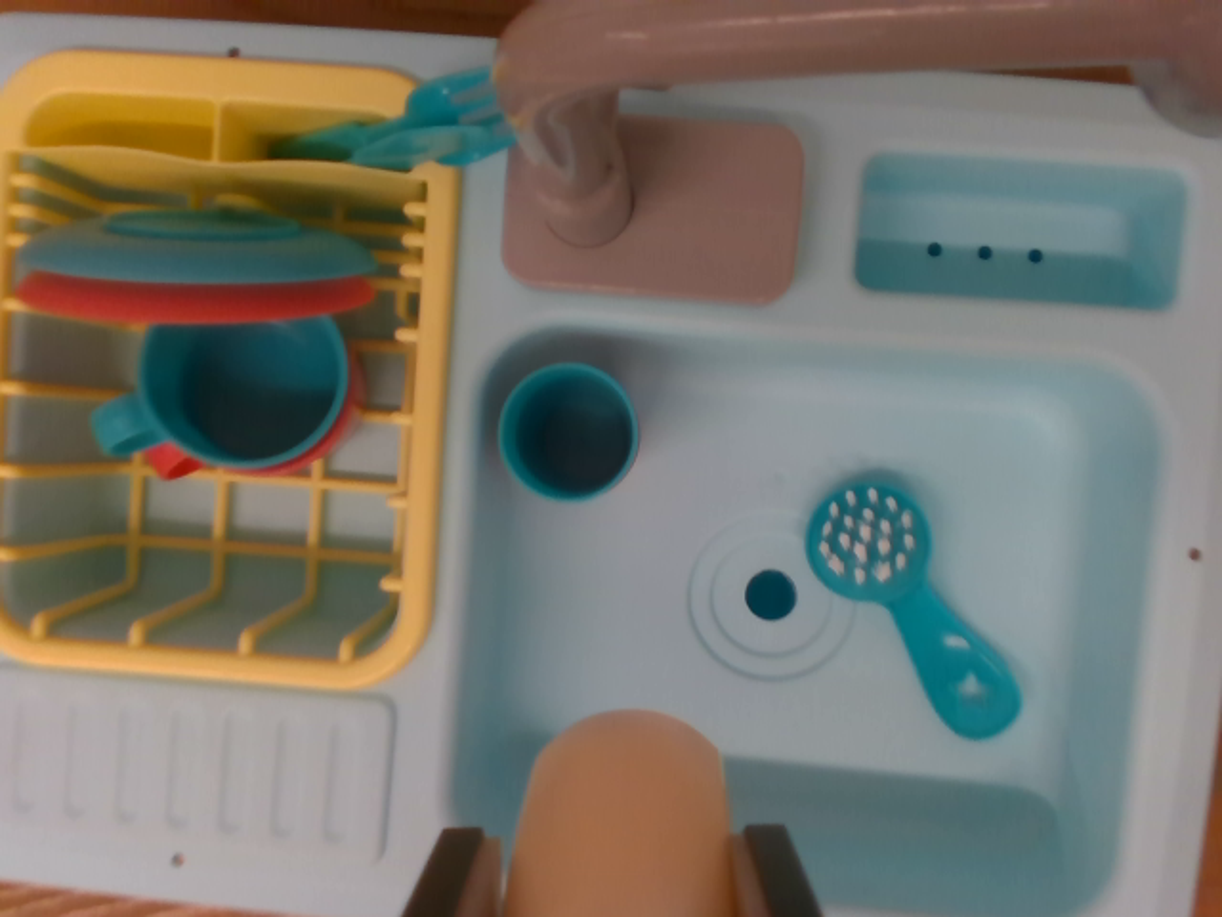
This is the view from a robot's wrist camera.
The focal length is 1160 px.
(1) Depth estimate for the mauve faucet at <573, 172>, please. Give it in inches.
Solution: 10.3in
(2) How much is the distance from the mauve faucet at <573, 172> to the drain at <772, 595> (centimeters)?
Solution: 19.7cm
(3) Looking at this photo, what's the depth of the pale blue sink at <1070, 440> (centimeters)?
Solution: 39.8cm
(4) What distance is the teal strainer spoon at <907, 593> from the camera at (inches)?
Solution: 15.2in
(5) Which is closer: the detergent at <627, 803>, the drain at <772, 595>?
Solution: The detergent
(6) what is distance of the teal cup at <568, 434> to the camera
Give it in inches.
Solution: 15.7in
